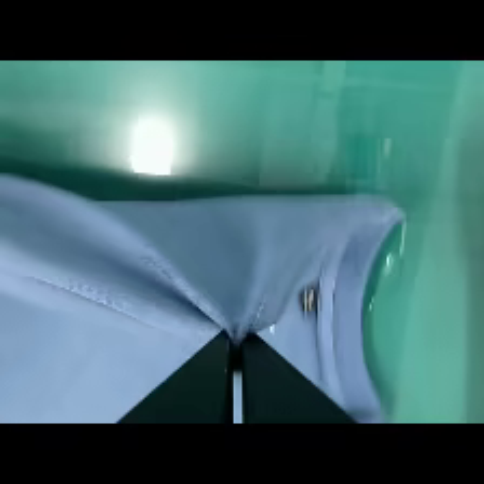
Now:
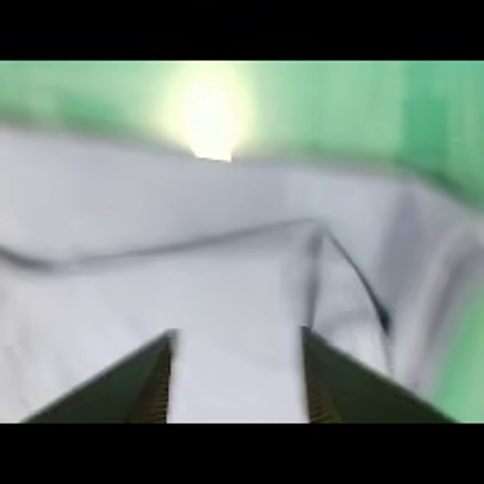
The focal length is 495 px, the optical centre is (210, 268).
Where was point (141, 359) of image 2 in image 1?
on the gripper
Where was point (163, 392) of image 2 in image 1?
on the gripper
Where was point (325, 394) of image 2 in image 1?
on the gripper
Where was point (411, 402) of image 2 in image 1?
on the gripper
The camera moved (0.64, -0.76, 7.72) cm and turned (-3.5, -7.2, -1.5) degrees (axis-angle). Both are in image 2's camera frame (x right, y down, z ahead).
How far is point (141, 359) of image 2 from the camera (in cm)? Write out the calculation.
In image 1: it moves with the camera, so can't triangulate
Depth ≈ 14.0 cm
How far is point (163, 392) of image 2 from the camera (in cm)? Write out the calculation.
In image 1: it moves with the camera, so can't triangulate
Depth ≈ 14.8 cm
